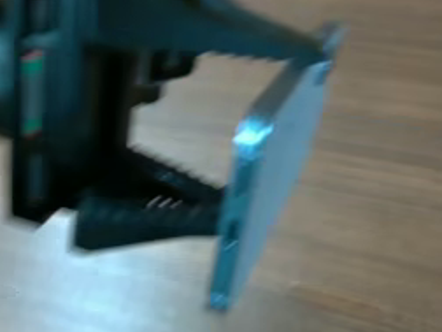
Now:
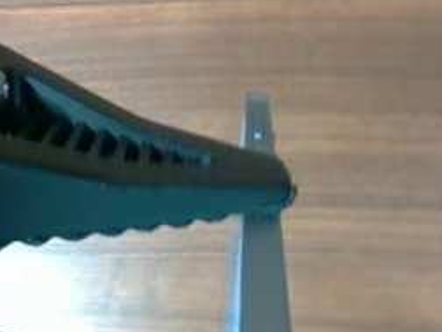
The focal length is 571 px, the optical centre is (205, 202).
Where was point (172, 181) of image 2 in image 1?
[255, 36]
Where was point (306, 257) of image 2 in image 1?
[382, 203]
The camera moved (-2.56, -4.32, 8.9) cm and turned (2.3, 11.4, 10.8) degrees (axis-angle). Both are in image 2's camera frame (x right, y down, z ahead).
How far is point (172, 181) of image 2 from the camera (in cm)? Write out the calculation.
Same point in image 1: (255, 36)
Lens distortion: small
Corrected for the turn = (255, 36) rotated by (-2.3, -11.4, -10.8) degrees = (112, 64)
Shift in y = 64 - 181 = -117 px
Pixels from centre = 64 - 202 = -138 px
Depth = (focal length * move down - pixels from centre * move ahead) / shift = (571 * (-4.32) - (-138) * 8.9) / (-117) = (-2466.72 - (-1228.2)) / (-117) = -1238.52 / (-117) = 10.6 cm
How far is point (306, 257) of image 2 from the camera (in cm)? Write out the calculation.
Same point in image 1: (382, 203)
Lens distortion: small
Corrected for the turn = (382, 203) rotated by (-2.3, -11.4, -10.8) degrees = (263, 204)
Shift in y = 204 - 257 = -53 px
Pixels from centre = 204 - 202 = 2 px
Depth = (focal length * move down - pixels from centre * move ahead) / shift = (571 * (-4.32) - 2 * 8.9) / (-53) = (-2466.72 - 17.8) / (-53) = -2484.52 / (-53) = 46.9 cm
